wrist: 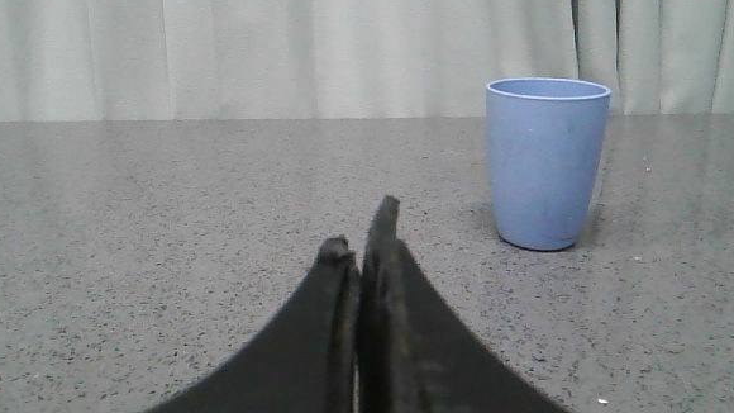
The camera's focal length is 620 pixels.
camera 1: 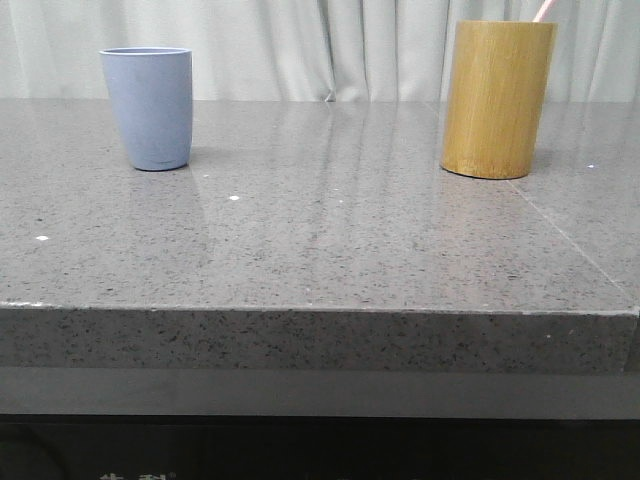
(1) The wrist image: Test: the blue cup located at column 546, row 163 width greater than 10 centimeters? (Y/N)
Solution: N
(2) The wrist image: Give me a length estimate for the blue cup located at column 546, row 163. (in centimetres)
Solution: Estimated 12.1 centimeters.
